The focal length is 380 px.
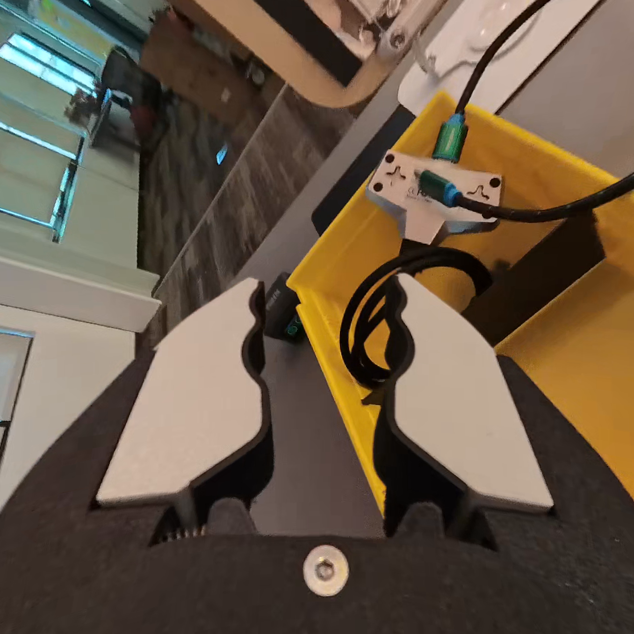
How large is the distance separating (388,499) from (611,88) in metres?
0.36

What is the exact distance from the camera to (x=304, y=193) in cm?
58.3

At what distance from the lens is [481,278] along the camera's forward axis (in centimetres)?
27.1

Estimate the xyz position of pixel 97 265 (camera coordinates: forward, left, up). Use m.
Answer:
(3.238, 1.828, 0.438)

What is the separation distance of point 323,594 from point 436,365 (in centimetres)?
5.3

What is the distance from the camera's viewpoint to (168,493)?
6.4cm

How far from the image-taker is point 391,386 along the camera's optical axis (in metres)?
0.08

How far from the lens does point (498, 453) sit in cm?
6.8

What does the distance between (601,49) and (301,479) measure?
1.626ft

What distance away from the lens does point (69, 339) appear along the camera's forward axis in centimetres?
300.6

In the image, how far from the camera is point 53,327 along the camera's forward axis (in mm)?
2996

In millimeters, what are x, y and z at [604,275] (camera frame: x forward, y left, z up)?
(257, -205, 30)

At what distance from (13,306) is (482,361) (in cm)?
362.3

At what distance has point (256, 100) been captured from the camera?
2.85m

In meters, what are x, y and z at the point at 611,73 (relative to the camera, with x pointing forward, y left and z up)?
(0.286, -0.238, 0.196)

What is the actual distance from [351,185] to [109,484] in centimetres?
48.9

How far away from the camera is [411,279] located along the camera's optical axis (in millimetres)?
122
